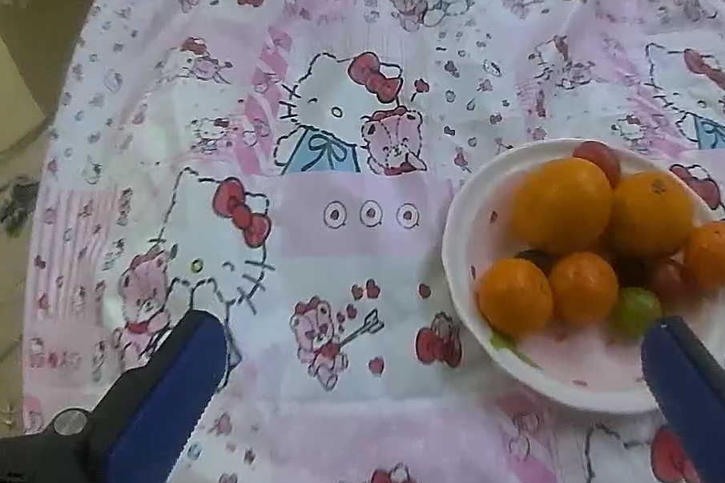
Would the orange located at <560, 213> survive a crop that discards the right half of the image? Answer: No.
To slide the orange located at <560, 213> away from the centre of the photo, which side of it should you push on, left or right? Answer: Left.
